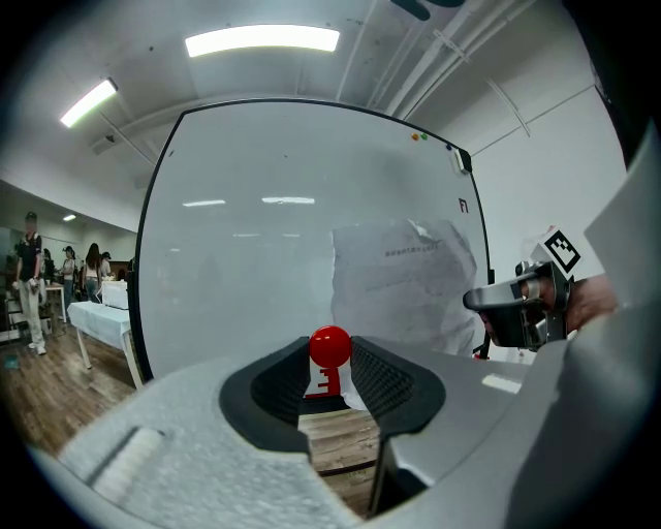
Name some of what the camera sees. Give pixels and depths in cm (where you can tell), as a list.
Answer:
- whiteboard [238,227]: 32.5 cm
- paper [403,279]
- red magnet [328,347]: 10.0 cm

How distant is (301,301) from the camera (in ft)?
1.11

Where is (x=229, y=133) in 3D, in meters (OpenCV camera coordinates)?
(-0.296, -0.380, 0.332)

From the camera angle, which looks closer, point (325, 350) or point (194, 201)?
point (325, 350)

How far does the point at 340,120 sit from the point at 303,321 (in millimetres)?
605

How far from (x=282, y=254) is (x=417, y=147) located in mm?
605

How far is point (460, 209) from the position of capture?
0.47 meters

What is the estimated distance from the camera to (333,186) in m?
0.38

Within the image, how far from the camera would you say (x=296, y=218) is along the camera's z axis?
351 millimetres

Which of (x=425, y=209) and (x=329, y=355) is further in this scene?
(x=425, y=209)

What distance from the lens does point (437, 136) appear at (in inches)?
19.15

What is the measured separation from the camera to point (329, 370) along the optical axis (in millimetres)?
339

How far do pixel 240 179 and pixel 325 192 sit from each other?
22.1 centimetres

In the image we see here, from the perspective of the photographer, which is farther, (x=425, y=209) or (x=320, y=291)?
(x=425, y=209)

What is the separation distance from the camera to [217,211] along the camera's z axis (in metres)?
0.32

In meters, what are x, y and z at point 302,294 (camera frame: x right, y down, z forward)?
(-0.063, 0.071, 0.339)

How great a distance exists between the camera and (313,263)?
350 mm

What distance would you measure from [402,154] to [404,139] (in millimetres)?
84
